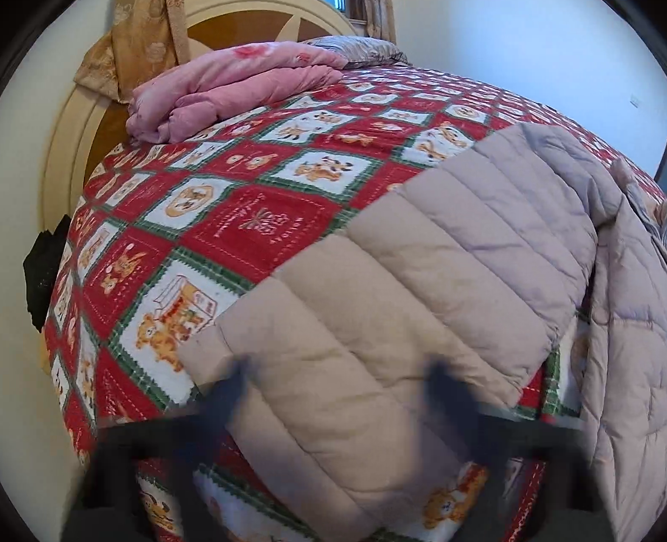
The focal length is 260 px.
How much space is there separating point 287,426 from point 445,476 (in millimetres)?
71

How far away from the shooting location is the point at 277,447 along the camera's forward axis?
0.287ft

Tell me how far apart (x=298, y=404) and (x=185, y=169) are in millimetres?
313

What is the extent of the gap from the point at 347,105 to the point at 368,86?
22.6cm

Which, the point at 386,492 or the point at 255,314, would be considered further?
the point at 255,314

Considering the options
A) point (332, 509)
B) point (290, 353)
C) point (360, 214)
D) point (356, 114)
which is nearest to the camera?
point (332, 509)

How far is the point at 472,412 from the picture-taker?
0.217 feet

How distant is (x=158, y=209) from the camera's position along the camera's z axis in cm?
22.1

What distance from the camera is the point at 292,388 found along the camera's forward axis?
10.1 cm

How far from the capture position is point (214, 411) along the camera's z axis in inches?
2.84

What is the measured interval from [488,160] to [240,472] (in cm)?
26.2

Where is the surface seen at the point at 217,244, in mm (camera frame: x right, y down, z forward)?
(-84, -20, 175)

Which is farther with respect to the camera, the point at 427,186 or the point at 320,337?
the point at 427,186

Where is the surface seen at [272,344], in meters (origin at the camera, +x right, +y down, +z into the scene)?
(-0.028, 0.034, 0.114)

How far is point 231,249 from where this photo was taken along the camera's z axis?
17.0 centimetres

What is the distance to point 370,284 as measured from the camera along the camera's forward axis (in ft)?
0.43

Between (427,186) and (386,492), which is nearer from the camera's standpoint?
(386,492)

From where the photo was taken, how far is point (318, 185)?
21.8 cm

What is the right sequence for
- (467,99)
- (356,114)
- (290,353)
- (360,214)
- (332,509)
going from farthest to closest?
(467,99) > (356,114) > (360,214) > (290,353) > (332,509)

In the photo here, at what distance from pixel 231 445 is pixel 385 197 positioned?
6.52 inches

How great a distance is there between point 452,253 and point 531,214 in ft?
0.30

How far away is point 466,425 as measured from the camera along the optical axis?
66 millimetres

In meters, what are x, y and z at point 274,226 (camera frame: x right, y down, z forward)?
(-0.042, -0.032, 0.182)
